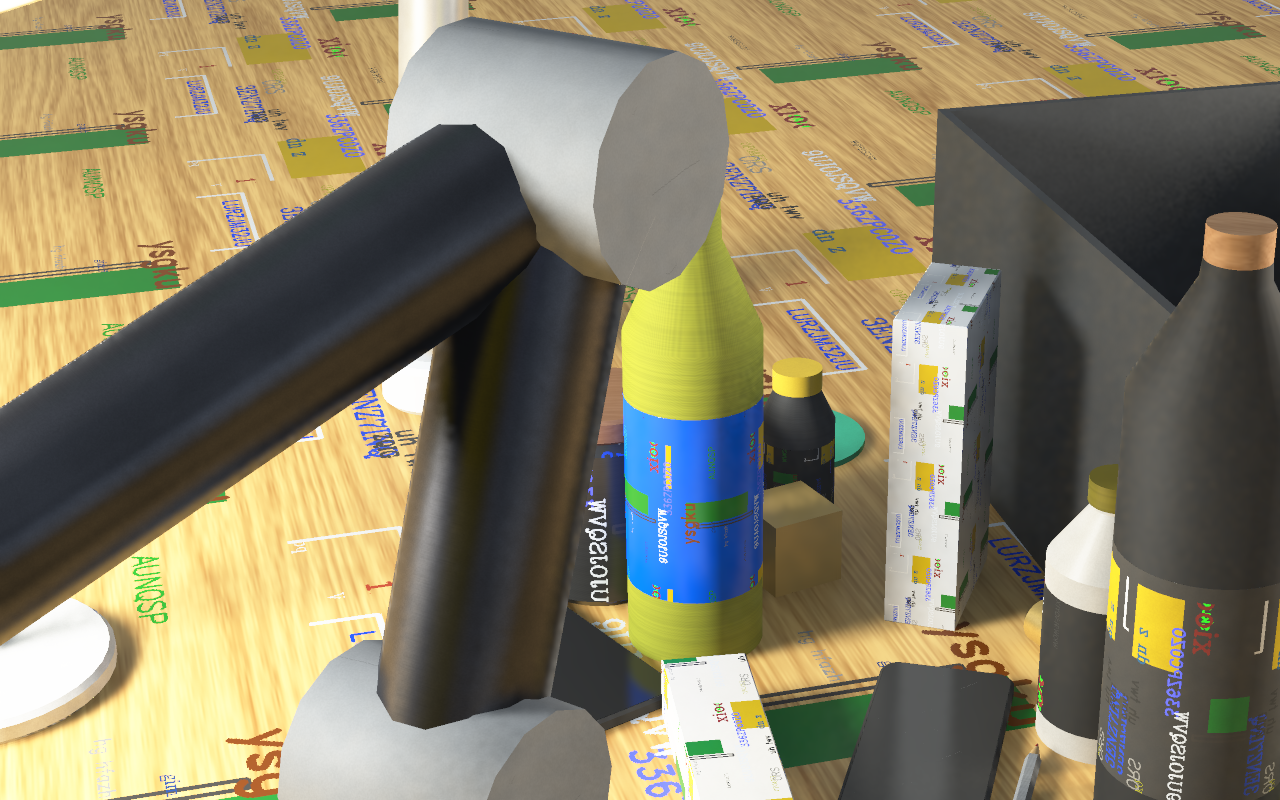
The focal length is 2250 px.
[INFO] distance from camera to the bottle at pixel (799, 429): 1.34 metres.
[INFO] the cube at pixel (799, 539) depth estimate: 1.30 metres.
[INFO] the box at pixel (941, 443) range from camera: 1.23 metres.
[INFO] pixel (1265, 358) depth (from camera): 0.97 metres.
